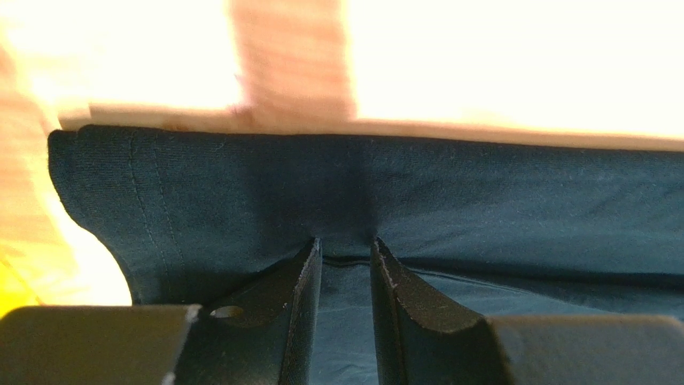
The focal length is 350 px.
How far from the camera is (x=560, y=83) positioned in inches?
4.37

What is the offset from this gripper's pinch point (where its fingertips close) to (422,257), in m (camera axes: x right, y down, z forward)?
(0.034, 0.008, 0.002)

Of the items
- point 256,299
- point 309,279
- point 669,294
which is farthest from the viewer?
point 669,294

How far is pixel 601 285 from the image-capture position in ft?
0.547

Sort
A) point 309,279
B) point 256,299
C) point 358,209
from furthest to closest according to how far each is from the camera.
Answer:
point 358,209 → point 309,279 → point 256,299

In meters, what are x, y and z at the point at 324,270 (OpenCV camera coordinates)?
(-0.009, 0.031, 0.146)

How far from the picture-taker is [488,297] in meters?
0.163

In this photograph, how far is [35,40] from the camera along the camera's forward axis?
82mm

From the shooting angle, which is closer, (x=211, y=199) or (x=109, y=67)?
(x=109, y=67)

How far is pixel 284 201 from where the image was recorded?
12.4 centimetres

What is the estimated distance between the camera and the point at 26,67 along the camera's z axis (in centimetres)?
8.6

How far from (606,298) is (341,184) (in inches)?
5.69

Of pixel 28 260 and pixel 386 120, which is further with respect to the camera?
pixel 28 260

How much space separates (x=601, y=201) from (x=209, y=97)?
0.146 metres

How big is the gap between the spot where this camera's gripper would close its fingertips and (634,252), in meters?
0.132

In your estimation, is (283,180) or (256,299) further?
(283,180)

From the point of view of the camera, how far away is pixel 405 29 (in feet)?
0.303

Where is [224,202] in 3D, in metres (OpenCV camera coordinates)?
(-0.043, 0.002, 0.120)

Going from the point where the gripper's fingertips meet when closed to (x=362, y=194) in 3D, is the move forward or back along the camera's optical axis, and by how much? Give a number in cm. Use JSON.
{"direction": "back", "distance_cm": 2.6}

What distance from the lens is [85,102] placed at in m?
0.094

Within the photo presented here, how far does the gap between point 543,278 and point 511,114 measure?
90 mm

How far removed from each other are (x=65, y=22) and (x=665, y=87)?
7.06 inches

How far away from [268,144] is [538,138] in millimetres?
96

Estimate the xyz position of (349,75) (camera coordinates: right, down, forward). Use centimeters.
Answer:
(0.1, -3.5, 10.0)

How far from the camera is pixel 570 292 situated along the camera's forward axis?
16.3cm

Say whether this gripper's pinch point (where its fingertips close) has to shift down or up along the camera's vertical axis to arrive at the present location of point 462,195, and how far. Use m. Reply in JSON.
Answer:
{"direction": "up", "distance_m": 0.019}
